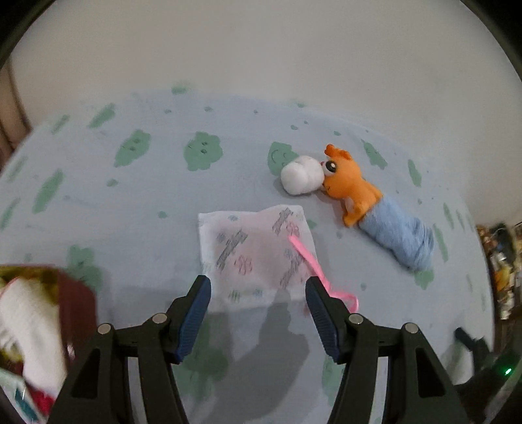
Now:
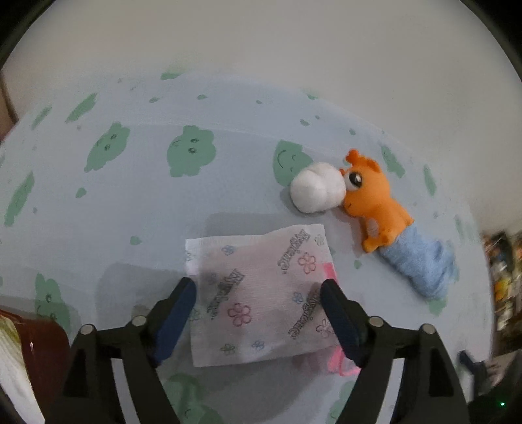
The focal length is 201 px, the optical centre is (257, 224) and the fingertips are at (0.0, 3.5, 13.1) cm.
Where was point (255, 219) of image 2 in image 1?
[253, 200]
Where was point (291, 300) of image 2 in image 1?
[282, 255]
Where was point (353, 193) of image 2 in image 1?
[330, 177]
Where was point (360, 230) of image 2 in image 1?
[341, 209]
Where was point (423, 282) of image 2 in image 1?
[403, 253]
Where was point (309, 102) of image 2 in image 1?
[298, 110]
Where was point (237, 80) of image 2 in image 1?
[236, 93]
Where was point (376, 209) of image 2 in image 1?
[350, 189]
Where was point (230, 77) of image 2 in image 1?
[230, 91]
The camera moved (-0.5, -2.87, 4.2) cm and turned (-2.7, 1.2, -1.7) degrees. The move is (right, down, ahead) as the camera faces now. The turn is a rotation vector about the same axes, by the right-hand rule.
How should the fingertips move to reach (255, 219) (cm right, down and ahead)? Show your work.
Same point in image 1: (253, 200)
Lens distortion: small
With the camera's turn undone = (253, 200) rotated by (2.7, -1.2, 1.7) degrees = (250, 190)
Parallax in y = 190 - 219 = -29 px
Pixels from centre = 190 - 224 = -34 px
Depth = (focal length · move down - pixels from centre · move ahead) / parallax = (201 · (-2.87) - (-34) · 4.2) / (-29) = (-576.87 - (-142.8)) / (-29) = -434.07 / (-29) = 15.0 cm
Right of the camera = (x - centre x) · depth / focal length = (255 - 257) · 15.0 / 201 = -0.1 cm
Down from the camera = (y - centre y) · depth / focal length = (219 - 224) · 15.0 / 201 = -0.4 cm
Offset = (right, down, depth) - fingertips = (-0.1, -0.4, 15.0) - (0.0, 3.5, 13.1) = (-0.1, -3.9, 1.9) cm
Would closing now pinch that exact spot? no
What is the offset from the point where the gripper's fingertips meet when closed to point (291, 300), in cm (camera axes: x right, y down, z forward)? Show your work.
Same point in image 1: (282, 255)
Lens distortion: too large to triangulate
Depth by eye ≈ 11.3 cm
Right of the camera ≈ 2.1 cm
Down from the camera ≈ 4.5 cm
Offset = (right, down, depth) - fingertips = (2.1, 4.5, 11.3) - (0.0, 3.5, 13.1) = (2.1, 1.0, -1.8) cm
Would closing now pinch that exact spot? maybe
